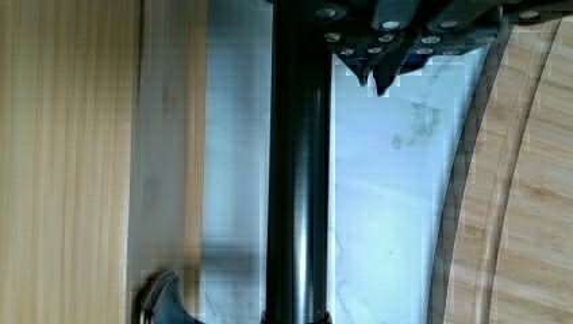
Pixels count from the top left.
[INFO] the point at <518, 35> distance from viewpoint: 22 centimeters
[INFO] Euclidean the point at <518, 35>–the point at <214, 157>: 18 centimeters
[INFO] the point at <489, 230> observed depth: 22 centimeters
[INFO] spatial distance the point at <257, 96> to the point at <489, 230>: 14 centimeters
